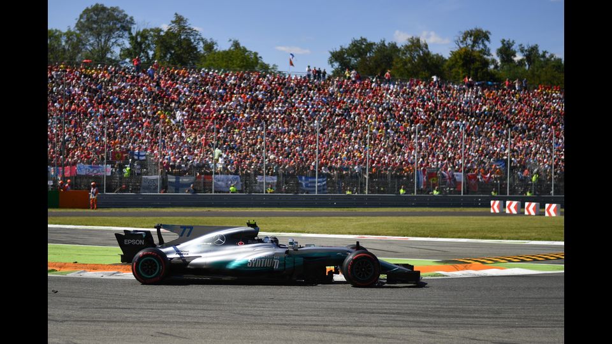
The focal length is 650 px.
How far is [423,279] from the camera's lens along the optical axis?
11.6m

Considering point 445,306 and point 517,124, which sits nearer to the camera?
point 445,306

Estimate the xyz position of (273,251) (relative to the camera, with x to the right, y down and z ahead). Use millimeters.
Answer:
(-537, 1307, 10656)

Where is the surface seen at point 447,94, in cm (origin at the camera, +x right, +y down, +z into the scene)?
(1022, -561, 4722)

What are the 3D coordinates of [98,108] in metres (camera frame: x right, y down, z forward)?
(-12.33, -3.77, 38.75)

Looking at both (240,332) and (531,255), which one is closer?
(240,332)

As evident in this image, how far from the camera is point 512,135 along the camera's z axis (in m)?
45.1

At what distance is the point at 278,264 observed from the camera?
416 inches

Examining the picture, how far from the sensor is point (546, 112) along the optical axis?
4828 centimetres

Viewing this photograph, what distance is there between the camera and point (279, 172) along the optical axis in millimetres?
35906

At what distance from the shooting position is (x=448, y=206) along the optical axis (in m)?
37.8

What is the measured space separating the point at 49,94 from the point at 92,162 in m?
7.65

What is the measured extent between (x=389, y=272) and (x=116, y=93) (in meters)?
32.9

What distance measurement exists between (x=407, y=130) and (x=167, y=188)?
16.4 metres

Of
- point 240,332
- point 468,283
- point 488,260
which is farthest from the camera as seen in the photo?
point 488,260

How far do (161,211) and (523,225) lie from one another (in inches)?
651

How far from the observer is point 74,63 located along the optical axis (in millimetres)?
41125

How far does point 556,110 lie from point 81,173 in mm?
34266

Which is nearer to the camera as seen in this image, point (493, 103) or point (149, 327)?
point (149, 327)

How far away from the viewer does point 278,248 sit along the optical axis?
424 inches

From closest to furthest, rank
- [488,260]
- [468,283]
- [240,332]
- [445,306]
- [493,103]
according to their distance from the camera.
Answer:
[240,332] < [445,306] < [468,283] < [488,260] < [493,103]

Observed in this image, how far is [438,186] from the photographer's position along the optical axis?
125 feet

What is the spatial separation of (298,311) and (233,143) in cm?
2991
